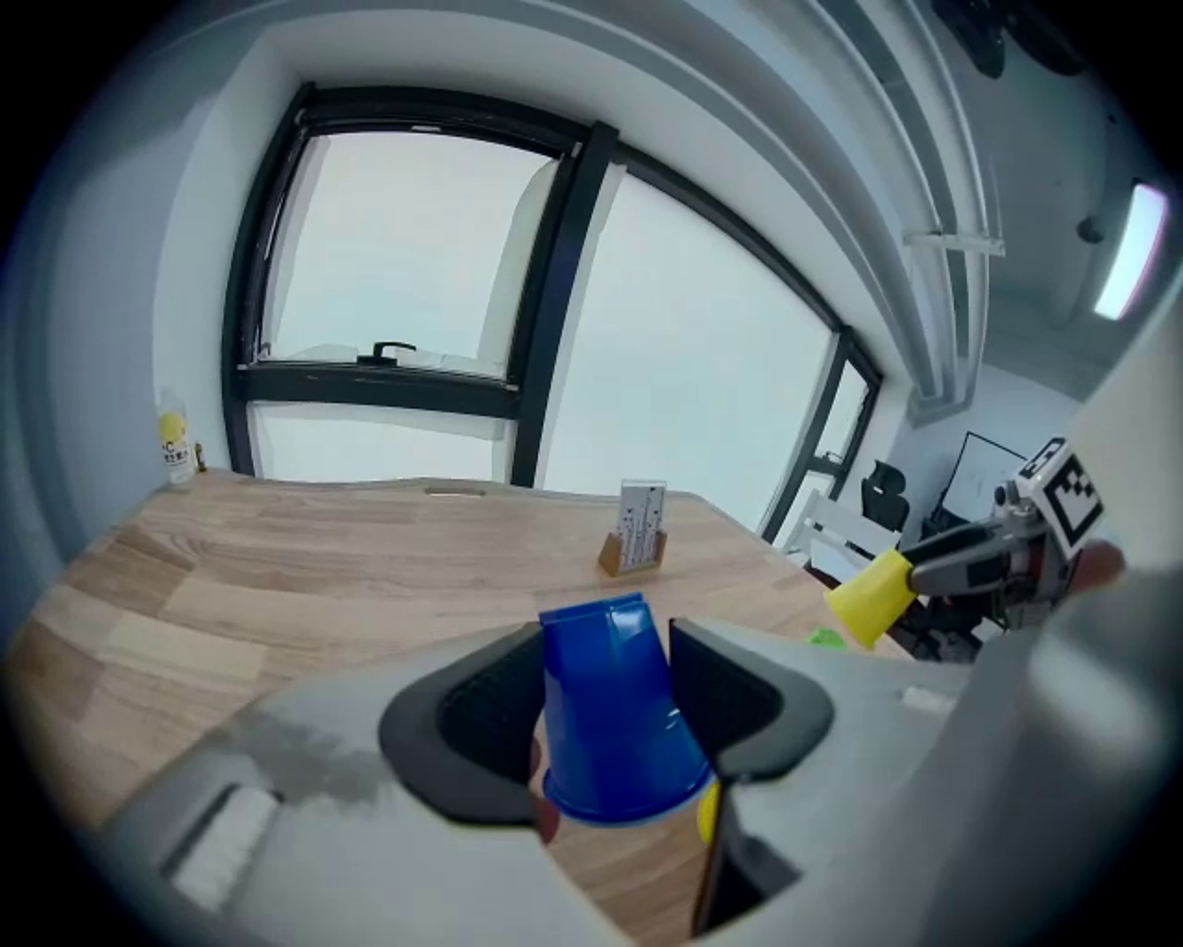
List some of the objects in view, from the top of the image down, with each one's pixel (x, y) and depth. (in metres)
white card in wooden stand: [640, 513]; 0.416 m
white chair: [823, 529]; 0.855 m
green object: [823, 637]; 0.246 m

